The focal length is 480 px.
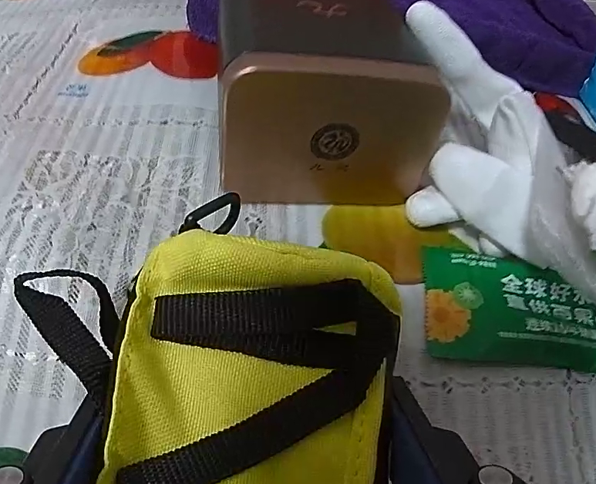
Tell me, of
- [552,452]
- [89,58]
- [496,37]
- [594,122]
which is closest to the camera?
[552,452]

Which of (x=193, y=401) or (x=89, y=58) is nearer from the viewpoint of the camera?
(x=193, y=401)

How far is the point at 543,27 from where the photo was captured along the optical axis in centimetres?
37.6

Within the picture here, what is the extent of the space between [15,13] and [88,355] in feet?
1.004

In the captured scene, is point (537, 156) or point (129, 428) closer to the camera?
point (129, 428)

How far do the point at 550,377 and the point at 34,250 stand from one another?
201 mm

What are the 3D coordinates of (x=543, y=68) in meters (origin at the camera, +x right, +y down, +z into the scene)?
(0.170, -0.119, 0.279)

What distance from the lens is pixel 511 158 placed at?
6.63 inches

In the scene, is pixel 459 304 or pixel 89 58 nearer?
pixel 459 304

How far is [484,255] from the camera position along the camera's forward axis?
185mm

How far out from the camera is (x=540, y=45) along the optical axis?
0.267m

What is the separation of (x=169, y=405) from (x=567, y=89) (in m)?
0.334

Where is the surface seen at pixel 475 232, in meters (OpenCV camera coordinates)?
(0.076, -0.005, 0.194)

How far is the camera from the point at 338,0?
18.1 cm

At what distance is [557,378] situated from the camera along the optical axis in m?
0.158

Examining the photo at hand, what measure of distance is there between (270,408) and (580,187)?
12.2cm

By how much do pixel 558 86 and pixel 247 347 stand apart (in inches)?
11.97

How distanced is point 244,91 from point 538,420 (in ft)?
0.503

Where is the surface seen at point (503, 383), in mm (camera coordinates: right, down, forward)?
(75, 50, 154)

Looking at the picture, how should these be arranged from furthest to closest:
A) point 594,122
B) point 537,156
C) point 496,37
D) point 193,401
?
1. point 594,122
2. point 496,37
3. point 537,156
4. point 193,401

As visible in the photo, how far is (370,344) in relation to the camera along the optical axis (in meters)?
0.106

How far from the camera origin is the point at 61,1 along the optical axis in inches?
11.28

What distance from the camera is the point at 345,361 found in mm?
105
